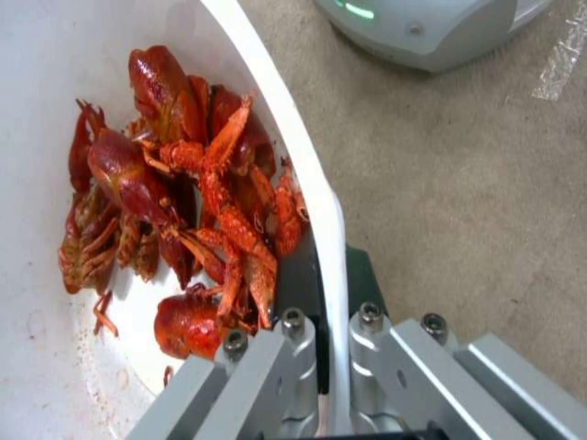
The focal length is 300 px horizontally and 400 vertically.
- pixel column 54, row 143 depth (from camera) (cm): 17
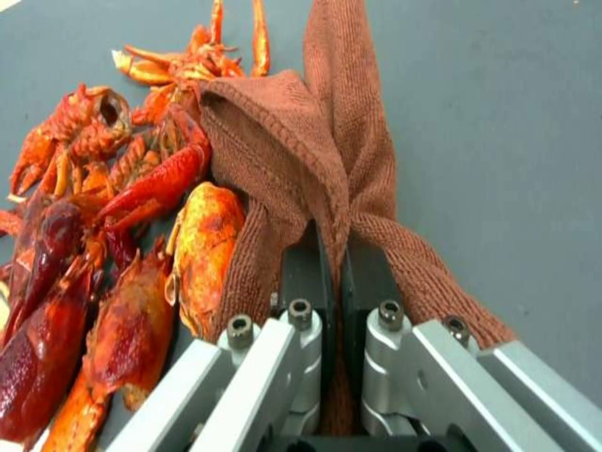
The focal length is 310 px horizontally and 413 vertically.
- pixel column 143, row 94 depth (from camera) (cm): 23
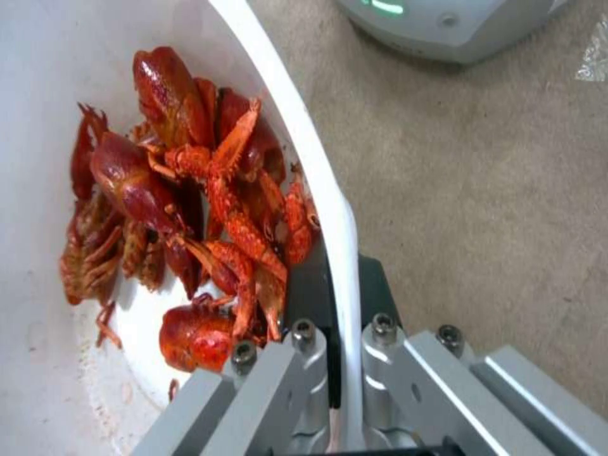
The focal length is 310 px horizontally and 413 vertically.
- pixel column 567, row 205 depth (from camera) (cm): 60
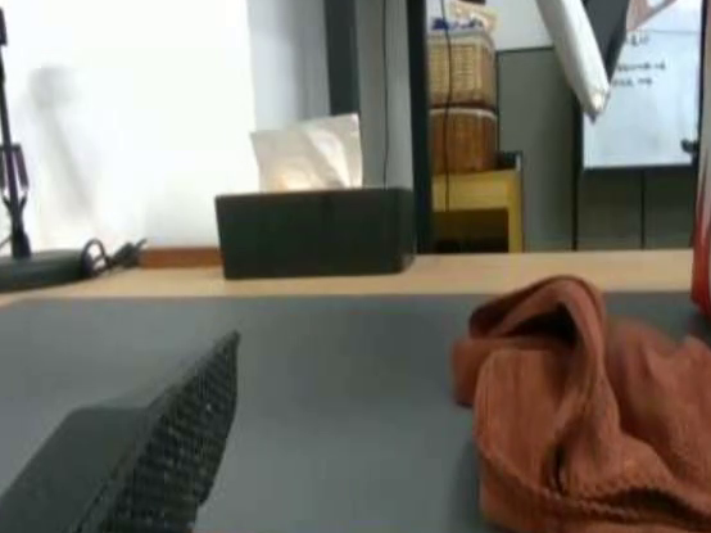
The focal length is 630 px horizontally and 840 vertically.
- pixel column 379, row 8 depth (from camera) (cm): 117
